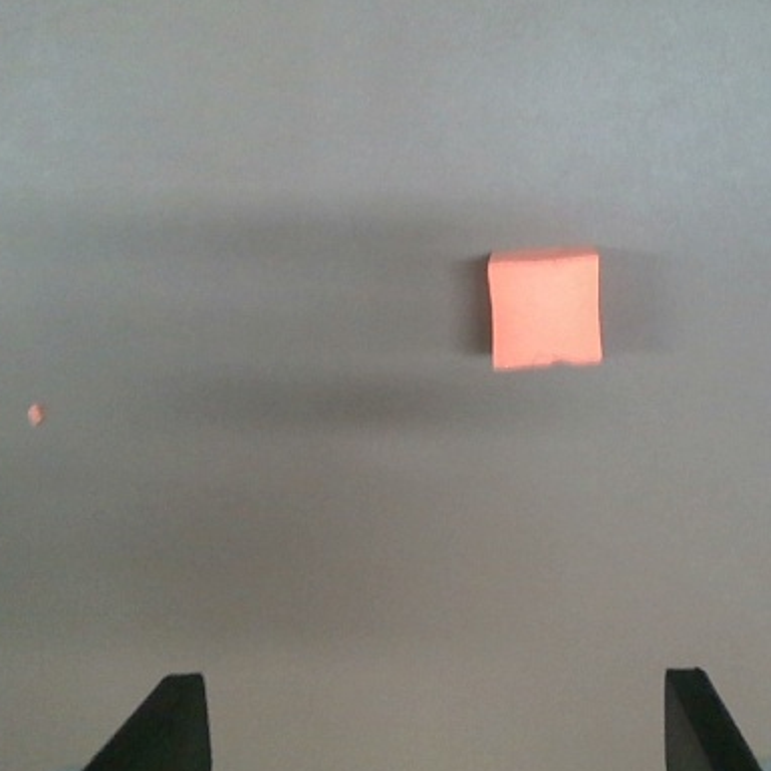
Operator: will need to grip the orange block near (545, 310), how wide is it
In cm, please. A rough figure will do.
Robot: ~6 centimeters
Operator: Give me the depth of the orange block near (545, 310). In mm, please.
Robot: ~443 millimeters
